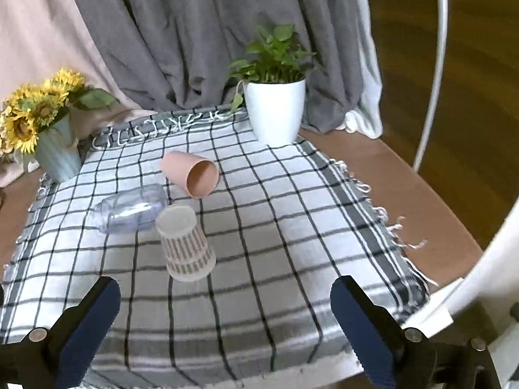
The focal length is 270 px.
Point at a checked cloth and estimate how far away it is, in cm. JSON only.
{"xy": [287, 221], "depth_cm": 42.0}
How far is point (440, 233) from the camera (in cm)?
35.3
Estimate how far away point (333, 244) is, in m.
0.372
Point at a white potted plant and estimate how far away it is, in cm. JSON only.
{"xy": [272, 78], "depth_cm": 51.1}
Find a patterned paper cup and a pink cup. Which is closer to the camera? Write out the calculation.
Patterned paper cup: at (191, 258), depth ~ 33.5 cm
Pink cup: at (186, 168), depth ~ 45.0 cm
Compare the depths: 33.5 < 45.0
Closer: patterned paper cup
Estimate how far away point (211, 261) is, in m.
0.366
